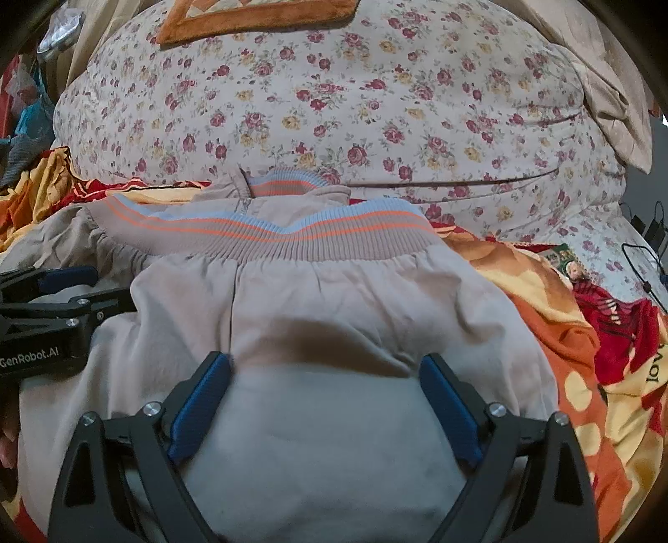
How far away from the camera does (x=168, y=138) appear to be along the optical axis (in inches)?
12.54

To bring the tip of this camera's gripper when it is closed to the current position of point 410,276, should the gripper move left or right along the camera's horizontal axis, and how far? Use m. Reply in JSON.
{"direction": "right", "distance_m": 0.048}

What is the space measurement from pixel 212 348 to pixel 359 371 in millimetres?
71

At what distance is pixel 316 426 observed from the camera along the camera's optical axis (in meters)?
0.089

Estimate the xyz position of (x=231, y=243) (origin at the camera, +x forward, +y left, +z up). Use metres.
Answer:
(0.158, 0.060, 0.027)

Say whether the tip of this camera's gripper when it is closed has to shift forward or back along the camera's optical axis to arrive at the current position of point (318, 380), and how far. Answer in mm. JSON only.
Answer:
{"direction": "back", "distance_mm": 24}

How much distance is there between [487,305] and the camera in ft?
0.366

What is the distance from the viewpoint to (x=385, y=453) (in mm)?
79

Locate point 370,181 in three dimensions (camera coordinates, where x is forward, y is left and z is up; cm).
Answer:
(31.2, -6.2, 13.5)

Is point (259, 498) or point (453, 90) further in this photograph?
point (453, 90)

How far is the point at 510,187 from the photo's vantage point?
287 mm

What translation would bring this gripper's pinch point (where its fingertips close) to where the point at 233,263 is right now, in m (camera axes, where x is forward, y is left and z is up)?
(0.016, 0.054, 0.049)

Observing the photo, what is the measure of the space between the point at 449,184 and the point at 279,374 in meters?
0.325

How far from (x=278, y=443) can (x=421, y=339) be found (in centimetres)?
8.2

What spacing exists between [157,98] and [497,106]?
2.027 ft

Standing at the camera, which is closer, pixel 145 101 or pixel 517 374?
pixel 517 374

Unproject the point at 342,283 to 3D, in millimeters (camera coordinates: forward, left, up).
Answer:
(134, -10, 1)

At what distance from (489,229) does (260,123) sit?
1.209 ft

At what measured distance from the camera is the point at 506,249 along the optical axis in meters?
0.211

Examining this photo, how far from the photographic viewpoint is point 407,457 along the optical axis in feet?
0.252

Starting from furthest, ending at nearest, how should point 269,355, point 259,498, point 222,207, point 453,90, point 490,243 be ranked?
point 453,90, point 490,243, point 222,207, point 269,355, point 259,498

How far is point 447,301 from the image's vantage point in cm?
12.3

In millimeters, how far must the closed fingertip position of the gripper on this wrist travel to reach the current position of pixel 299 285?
38

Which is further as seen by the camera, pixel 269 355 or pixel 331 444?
pixel 269 355

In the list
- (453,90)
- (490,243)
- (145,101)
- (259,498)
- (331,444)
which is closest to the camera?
(259,498)

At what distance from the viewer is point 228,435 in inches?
3.21

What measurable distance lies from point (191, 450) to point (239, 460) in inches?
0.71
